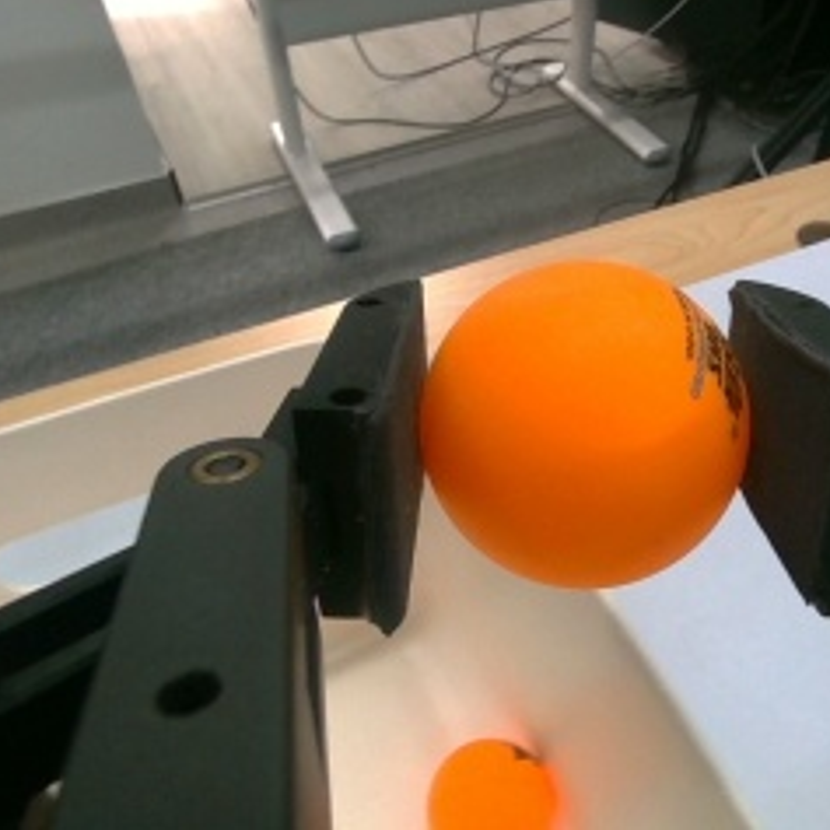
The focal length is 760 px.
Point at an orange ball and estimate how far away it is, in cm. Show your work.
Location: (495, 793)
Edges: (432, 784), (551, 784)
Span in the image = 551 - 432 = 119 px
Physical span: about 3.9 cm
Depth = focal length * physical span / span in the image = 760 * 3.9 / 119 = 24.9 cm
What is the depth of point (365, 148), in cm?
187.3
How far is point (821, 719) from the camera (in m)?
0.287
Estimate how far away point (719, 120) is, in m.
2.022
